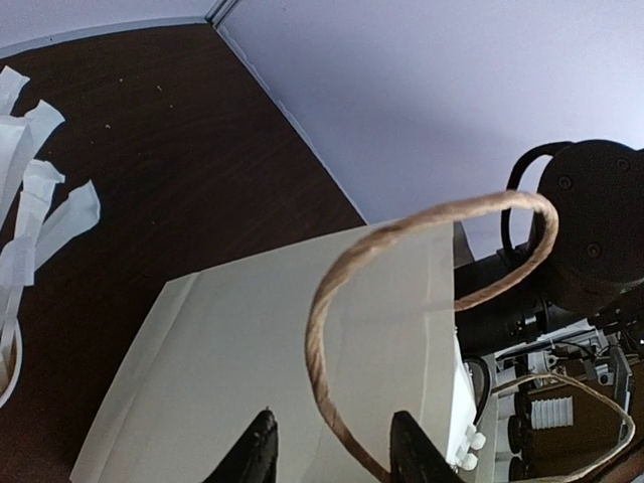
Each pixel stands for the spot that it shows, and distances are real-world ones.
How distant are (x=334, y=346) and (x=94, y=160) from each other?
33.3 cm

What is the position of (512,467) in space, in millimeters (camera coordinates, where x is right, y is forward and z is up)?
(374, 532, -444)

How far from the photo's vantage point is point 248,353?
0.18m

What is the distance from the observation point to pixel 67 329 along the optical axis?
0.23 m

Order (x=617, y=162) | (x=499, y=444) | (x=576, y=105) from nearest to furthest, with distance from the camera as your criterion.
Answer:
(x=617, y=162) → (x=576, y=105) → (x=499, y=444)

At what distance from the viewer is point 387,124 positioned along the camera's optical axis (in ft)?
1.93

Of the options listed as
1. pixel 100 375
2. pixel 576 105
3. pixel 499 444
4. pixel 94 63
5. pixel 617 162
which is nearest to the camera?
pixel 617 162

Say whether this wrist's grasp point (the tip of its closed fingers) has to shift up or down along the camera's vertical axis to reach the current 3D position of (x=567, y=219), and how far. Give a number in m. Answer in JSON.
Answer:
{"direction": "up", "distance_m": 0.064}

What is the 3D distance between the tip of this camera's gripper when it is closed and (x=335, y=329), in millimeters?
64

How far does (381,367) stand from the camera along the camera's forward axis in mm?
130

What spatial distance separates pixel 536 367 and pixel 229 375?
140.8 centimetres

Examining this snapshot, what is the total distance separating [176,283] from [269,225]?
0.19m

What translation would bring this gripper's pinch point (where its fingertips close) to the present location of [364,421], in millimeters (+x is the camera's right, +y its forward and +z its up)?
(12, 23, -10)

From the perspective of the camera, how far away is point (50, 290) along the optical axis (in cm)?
23.0

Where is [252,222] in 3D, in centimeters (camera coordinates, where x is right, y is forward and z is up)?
(-10.6, 44.4, 3.9)

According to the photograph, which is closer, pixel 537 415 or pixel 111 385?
pixel 111 385

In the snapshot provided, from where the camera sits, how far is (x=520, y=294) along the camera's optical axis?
0.520ft

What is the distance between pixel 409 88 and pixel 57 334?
60.8 cm

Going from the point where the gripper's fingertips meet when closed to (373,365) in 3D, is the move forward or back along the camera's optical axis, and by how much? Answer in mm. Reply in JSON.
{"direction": "forward", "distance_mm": 39}

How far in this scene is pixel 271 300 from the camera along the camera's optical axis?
0.20m

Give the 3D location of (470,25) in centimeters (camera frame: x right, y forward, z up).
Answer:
(22.9, 43.8, 37.0)

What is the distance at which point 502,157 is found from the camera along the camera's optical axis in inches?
21.33

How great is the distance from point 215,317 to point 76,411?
0.16 meters

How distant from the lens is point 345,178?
68.1cm

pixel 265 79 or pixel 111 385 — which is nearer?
pixel 111 385

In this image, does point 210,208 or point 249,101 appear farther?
point 249,101

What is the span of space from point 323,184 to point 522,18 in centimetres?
45.9
